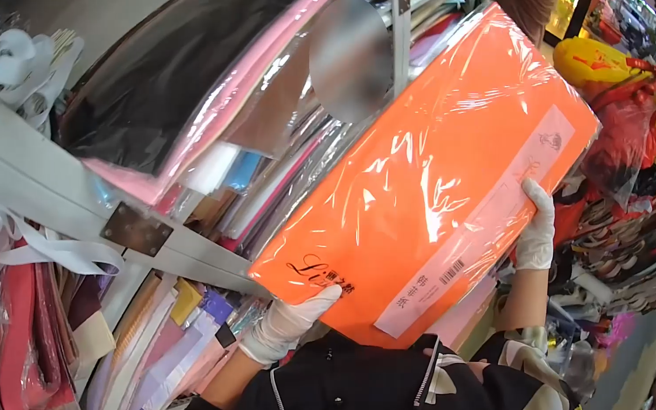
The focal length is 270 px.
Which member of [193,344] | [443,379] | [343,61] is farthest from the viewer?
[343,61]

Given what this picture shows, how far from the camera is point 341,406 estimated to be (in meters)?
0.197

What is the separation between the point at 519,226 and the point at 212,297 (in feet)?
1.799

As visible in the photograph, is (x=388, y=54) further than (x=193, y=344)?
Yes

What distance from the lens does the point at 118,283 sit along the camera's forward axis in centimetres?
28.3

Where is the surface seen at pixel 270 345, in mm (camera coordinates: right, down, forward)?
(-77, 185, 319)

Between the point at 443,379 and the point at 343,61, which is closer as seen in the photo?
the point at 443,379

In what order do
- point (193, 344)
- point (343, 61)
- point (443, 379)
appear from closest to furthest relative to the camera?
1. point (443, 379)
2. point (193, 344)
3. point (343, 61)

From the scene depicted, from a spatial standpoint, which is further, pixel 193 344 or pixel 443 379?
pixel 193 344

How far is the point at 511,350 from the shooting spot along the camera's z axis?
24.8 cm

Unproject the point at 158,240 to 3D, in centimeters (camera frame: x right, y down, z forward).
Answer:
(-21.6, 4.2, 29.5)

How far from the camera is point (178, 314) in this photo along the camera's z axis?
393 mm

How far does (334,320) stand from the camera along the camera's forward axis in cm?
33.7

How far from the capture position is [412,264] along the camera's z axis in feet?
1.152

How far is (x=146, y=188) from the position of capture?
6.22 inches

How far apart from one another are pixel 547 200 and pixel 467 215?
13.7 centimetres

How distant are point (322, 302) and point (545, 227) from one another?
0.353m

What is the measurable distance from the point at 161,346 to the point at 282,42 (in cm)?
51.5

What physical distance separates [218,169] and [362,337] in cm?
29.7

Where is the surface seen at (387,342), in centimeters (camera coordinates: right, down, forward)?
(9.2, 20.5, 36.4)

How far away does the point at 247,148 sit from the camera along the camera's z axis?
216 mm

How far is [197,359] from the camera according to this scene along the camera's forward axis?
424 millimetres

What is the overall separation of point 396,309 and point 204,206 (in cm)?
36.8
